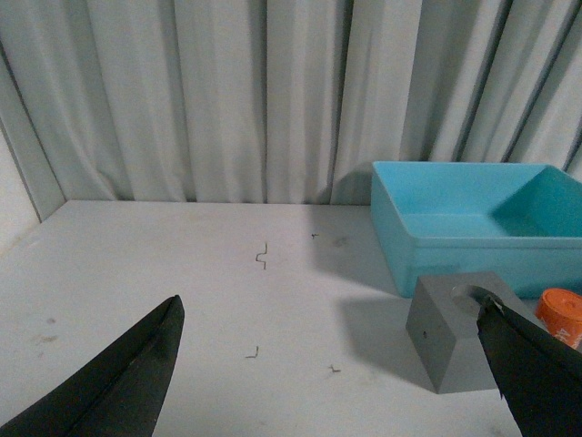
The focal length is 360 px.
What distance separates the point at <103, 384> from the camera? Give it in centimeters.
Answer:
Approximately 6.7 centimeters.
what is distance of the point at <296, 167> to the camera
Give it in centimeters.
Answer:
Approximately 64.1 centimeters.
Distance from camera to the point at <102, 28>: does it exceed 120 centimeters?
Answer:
No.
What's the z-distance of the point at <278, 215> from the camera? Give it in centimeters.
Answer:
Approximately 66.0 centimeters.
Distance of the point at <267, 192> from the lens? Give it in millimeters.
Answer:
Approximately 679 millimeters.
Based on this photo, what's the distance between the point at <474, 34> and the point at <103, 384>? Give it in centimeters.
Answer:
Approximately 62.3 centimeters.
